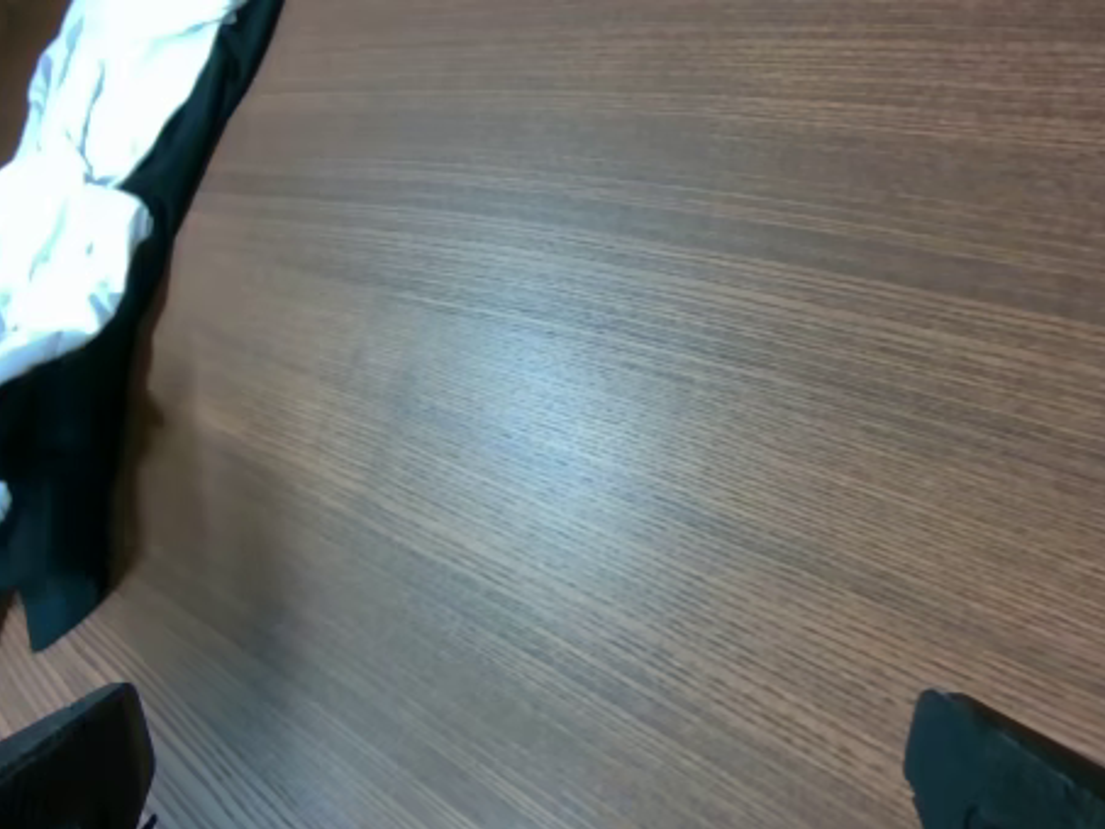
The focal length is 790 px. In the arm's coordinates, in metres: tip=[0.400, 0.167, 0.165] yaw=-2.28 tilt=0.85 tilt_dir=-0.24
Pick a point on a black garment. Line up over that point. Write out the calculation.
Black garment: pixel (42, 437)
Where the gripper would land: (811, 705)
Gap right in the image ≈ -0.384 m
Gap up in the image ≈ 0.134 m
Image right, in the arm's axes = (cos(yaw), sin(yaw)) = (cos(-2.28), sin(-2.28)) = (-0.651, -0.759)
Image up, in the arm's axes = (-sin(yaw), cos(yaw)) = (0.759, -0.651)
Move = gap right · image right + gap up · image up = -0.384 · (-0.651, -0.759) + 0.134 · (0.759, -0.651) = (0.352, 0.204) m
Target = tip + move = (0.400, 0.167) + (0.352, 0.204) = (0.752, 0.371) m
Length of the move = √(0.352² + 0.204²) = 0.407 m
Lined up before the move (within 0.02 m)? 0.407 ≥ 0.02, so no
